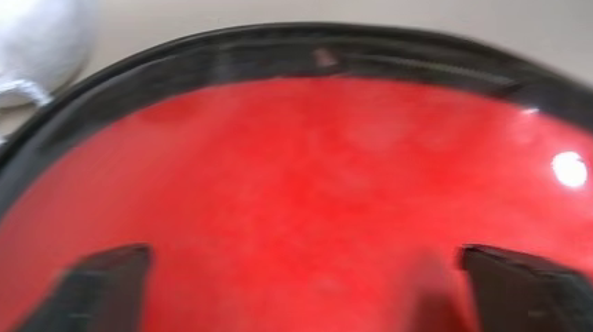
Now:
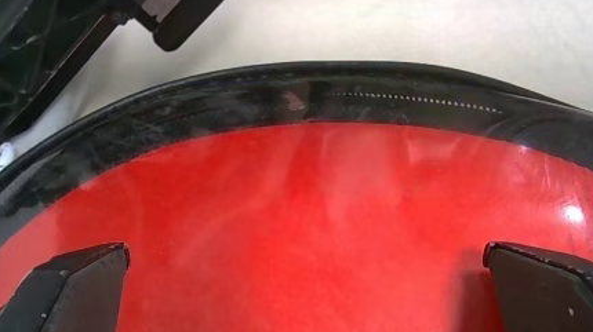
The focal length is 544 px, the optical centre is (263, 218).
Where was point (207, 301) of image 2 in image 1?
[243, 225]
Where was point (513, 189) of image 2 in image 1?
[519, 144]
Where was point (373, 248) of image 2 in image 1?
[392, 188]
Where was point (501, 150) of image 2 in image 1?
[509, 111]
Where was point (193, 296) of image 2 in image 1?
[230, 221]
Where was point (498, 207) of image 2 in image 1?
[505, 158]
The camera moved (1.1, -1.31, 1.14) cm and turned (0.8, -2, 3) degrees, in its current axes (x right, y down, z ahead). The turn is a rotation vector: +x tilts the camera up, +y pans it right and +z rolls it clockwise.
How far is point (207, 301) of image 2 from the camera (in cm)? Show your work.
Same point in image 1: (243, 225)
Lens distortion: small
With the camera's turn undone = (243, 225) rotated by (-0.8, 2, -3) degrees = (263, 233)
Shift in y = 233 - 301 = -68 px
Pixels from centre = 233 - 218 = 15 px
Depth = (focal length · move down - pixels from centre · move ahead) / shift = (544 · (-1.31) - 15 · 1.14) / (-68) = (-712.64 - 17.1) / (-68) = -729.74 / (-68) = 10.7 cm
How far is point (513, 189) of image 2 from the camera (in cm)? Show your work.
Same point in image 1: (519, 144)
Lens distortion: small
With the camera's turn undone = (519, 144) rotated by (-0.8, 2, -3) degrees = (538, 137)
Shift in y = 137 - 189 = -52 px
Pixels from centre = 137 - 218 = -81 px
Depth = (focal length · move down - pixels from centre · move ahead) / shift = (544 · (-1.31) - (-81) · 1.14) / (-52) = (-712.64 - (-92.34)) / (-52) = -620.3 / (-52) = 11.9 cm
